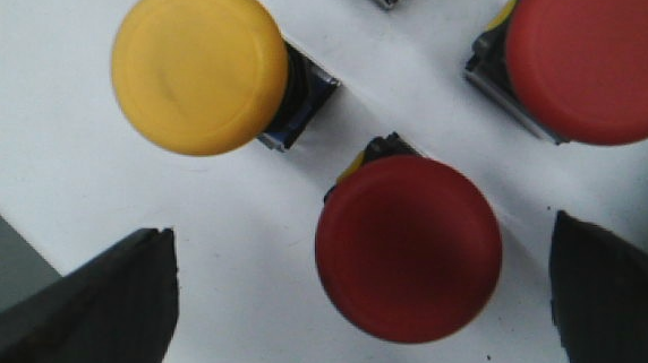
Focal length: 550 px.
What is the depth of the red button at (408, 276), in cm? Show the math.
Real size ≈ 3.7 cm
Edges: (408, 156), (408, 342)
Apparent size = 342 − 156 = 186 px
Distance from the camera = focal length × real size ÷ apparent size = 550 × 3.7 ÷ 186 = 10.9 cm
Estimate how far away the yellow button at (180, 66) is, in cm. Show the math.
Real size ≈ 3.7 cm
Edges: (112, 66), (287, 66)
Apparent size = 287 − 112 = 175 px
Distance from the camera = focal length × real size ÷ apparent size = 550 × 3.7 ÷ 175 = 11.6 cm
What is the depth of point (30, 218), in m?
0.200
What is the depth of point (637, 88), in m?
0.107
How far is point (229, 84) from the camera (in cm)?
11.6
